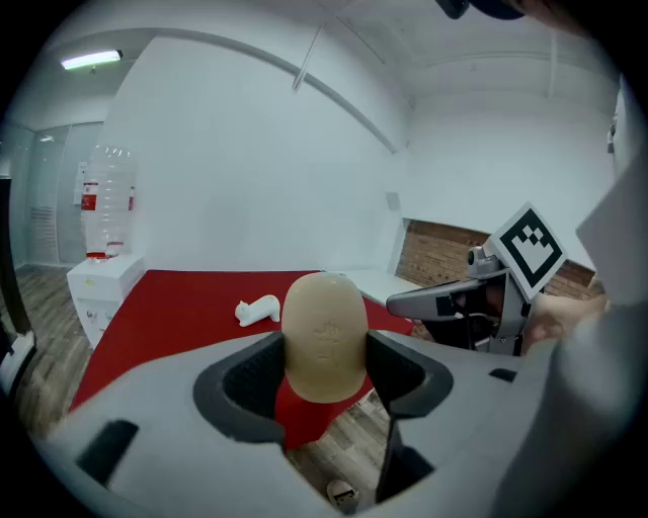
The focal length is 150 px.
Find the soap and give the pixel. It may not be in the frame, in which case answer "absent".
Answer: (324, 339)
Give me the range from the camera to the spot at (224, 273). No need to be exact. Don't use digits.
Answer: Seventy-seven centimetres.
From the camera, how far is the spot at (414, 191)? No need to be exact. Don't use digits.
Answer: One hundred forty-six centimetres.
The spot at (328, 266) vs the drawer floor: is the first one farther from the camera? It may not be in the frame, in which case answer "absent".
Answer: absent
